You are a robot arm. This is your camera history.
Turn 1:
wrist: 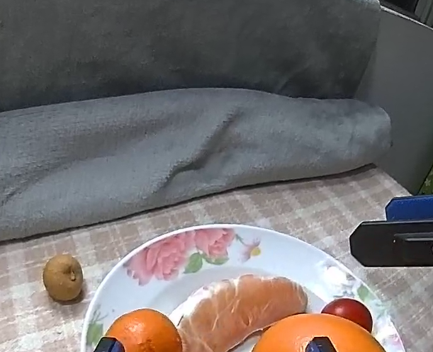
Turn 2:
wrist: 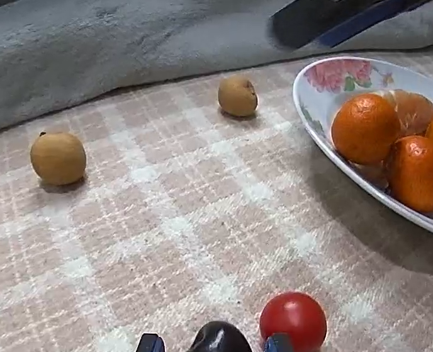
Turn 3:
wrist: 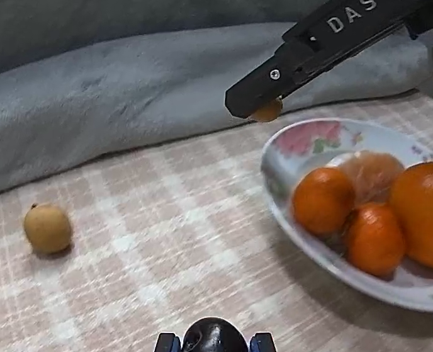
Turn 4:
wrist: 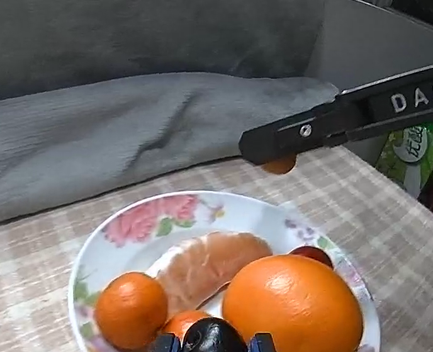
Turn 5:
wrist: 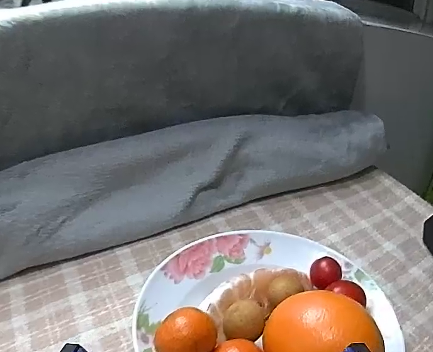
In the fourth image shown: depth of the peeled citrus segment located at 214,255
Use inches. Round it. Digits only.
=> 9
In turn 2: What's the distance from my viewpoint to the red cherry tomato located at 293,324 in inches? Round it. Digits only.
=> 5
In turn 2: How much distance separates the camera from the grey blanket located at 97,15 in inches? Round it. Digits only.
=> 9
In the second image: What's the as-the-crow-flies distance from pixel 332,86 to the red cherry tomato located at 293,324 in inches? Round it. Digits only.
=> 7
